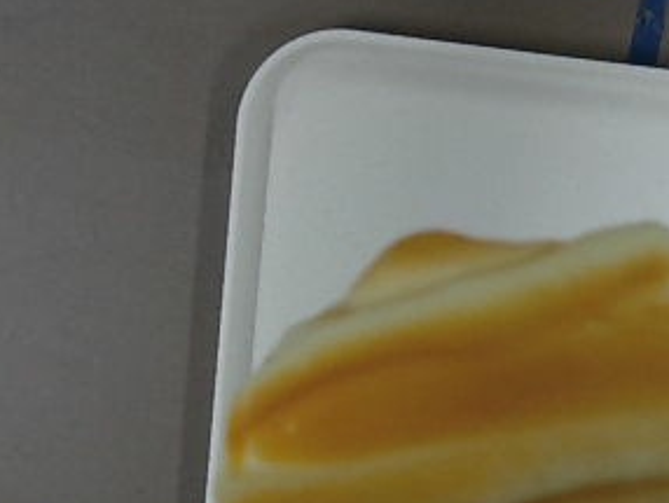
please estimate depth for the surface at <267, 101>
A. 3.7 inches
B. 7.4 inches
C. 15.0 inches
C. 15.0 inches
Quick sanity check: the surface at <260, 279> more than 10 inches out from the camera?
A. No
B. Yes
B. Yes
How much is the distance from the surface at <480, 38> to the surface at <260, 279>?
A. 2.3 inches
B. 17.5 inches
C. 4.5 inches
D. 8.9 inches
C. 4.5 inches
